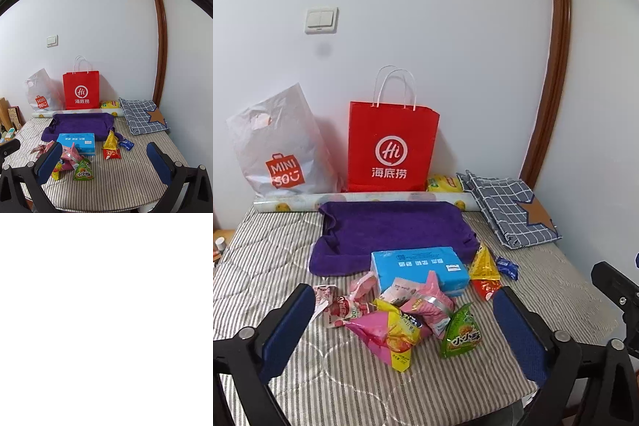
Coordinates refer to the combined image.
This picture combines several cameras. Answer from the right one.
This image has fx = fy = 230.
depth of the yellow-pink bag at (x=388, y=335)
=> 0.253 metres
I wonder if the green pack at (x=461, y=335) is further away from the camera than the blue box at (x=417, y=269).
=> no
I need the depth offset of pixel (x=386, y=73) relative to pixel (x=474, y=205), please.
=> -0.139 metres
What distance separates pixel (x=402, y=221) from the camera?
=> 0.575 metres
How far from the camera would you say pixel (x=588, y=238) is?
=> 0.611 metres
